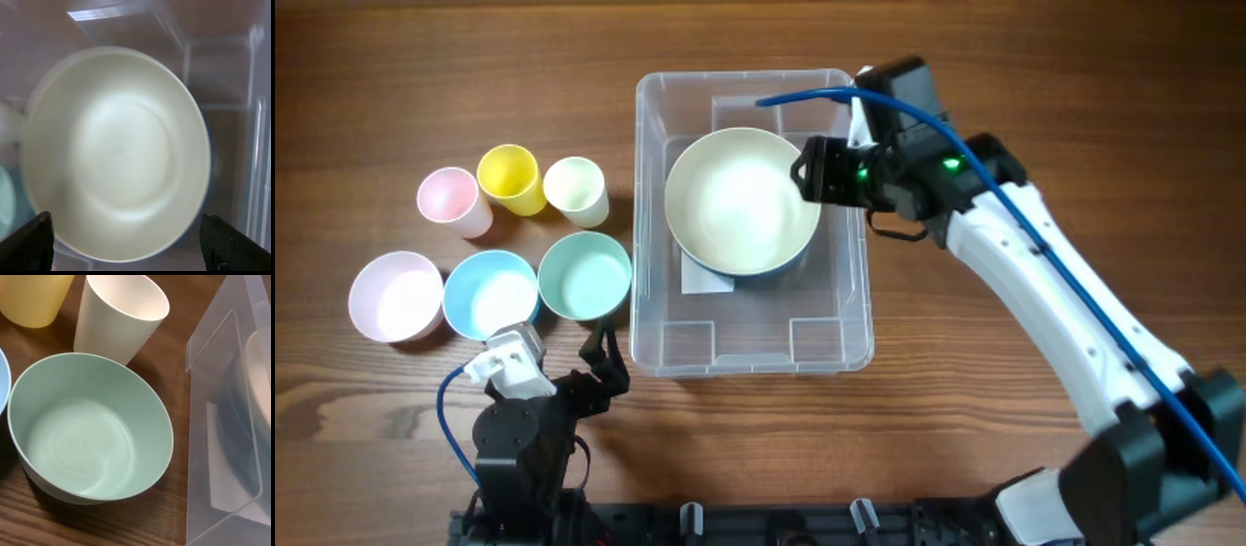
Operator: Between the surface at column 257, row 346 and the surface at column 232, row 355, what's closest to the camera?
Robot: The surface at column 257, row 346.
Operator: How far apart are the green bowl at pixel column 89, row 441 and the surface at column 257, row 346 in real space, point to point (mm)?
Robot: About 147 millimeters.
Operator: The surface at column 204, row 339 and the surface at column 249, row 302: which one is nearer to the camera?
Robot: The surface at column 249, row 302.
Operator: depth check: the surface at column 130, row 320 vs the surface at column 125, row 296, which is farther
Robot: The surface at column 125, row 296.
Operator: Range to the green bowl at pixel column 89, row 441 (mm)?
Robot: About 244 millimeters.
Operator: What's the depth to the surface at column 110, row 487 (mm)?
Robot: About 228 millimeters.
